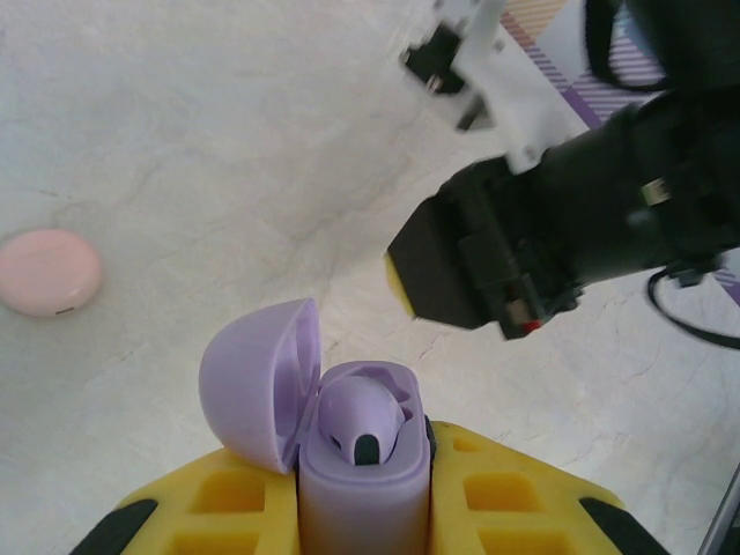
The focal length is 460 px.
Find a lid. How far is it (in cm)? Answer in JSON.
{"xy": [260, 367], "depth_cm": 6.4}
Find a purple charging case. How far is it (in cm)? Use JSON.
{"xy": [268, 405], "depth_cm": 6.2}
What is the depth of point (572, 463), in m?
0.34
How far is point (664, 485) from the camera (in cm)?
36.3
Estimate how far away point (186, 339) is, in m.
0.27
